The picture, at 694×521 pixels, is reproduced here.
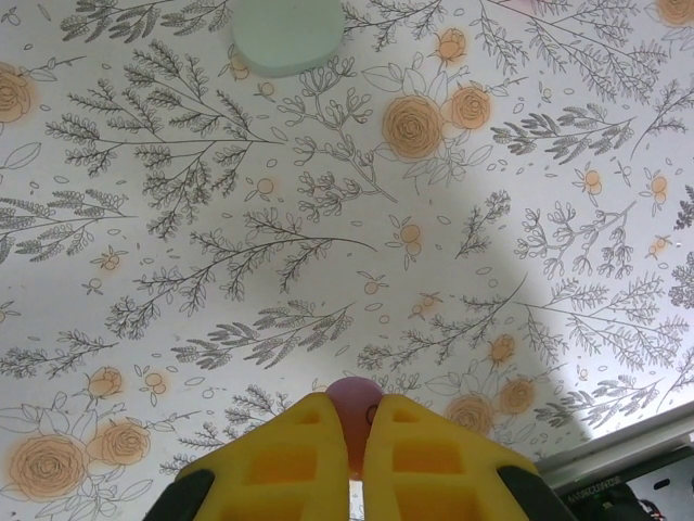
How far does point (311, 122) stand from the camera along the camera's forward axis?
0.248m

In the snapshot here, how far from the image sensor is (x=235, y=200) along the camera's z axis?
24.4 cm

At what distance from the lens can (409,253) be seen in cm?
27.1

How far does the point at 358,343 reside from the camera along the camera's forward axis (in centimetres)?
27.1

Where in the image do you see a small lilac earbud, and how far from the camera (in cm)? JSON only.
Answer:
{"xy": [355, 397], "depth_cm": 8.8}

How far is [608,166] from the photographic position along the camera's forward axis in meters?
0.295

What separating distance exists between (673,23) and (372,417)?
36.2cm

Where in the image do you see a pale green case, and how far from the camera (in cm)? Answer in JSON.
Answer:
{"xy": [287, 30], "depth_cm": 21.7}

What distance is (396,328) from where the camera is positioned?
27.5 centimetres

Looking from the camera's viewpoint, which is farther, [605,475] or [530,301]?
[605,475]

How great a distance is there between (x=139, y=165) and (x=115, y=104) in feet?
0.110

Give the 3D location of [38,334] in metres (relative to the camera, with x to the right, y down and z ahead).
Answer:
(-0.172, 0.041, 0.230)

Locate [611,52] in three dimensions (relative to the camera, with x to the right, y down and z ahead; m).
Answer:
(0.178, -0.141, 0.285)

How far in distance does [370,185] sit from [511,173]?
0.097 m

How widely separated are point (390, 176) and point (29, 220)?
0.202 m

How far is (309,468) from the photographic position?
0.071 m

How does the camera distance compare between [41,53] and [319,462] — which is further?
[41,53]

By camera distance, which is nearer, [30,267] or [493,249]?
[30,267]

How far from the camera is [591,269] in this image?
0.993 ft
